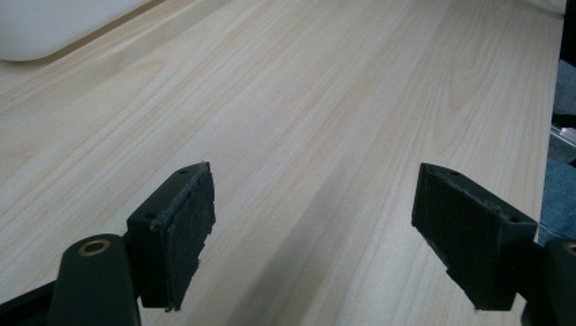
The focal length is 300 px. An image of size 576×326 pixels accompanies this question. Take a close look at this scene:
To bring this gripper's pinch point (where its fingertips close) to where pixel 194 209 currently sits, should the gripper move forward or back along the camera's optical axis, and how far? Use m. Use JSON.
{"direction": "back", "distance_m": 0.030}

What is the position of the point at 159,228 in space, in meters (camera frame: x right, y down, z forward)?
(-0.029, 0.015, 0.066)

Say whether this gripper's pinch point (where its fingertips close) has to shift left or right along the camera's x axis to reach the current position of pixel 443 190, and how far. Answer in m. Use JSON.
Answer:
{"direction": "right", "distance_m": 0.030}

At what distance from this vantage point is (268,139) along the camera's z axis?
0.164 meters

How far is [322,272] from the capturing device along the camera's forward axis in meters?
0.136

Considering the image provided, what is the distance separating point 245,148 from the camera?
0.521 feet

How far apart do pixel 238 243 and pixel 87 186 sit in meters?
0.074

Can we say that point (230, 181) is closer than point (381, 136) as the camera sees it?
Yes

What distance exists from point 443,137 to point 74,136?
0.210 m

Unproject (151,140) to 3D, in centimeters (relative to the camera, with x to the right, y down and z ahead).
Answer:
(-7.0, -1.2, 15.1)

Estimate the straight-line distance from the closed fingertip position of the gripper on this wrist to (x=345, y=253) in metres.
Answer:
0.050

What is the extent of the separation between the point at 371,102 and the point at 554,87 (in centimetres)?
17.1

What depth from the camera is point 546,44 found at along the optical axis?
10.53 inches

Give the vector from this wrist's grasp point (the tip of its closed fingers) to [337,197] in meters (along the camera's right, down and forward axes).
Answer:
(0.016, 0.011, 0.042)

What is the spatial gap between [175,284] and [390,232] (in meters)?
0.114

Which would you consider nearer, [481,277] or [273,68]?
[481,277]

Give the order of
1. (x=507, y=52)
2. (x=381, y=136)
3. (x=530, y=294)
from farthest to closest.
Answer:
1. (x=507, y=52)
2. (x=381, y=136)
3. (x=530, y=294)

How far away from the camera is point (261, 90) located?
0.179 meters

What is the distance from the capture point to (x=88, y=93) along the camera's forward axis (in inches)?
6.15

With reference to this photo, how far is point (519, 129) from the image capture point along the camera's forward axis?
207 mm

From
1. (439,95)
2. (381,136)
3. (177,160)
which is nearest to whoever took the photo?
(177,160)

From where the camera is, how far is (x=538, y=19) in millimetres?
285

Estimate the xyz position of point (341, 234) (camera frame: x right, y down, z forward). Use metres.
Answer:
(0.027, 0.035, 0.147)

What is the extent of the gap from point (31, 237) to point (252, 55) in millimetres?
148

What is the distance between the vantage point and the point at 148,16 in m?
0.190

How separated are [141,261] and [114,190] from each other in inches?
3.25

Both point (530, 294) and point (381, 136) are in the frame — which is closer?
point (530, 294)
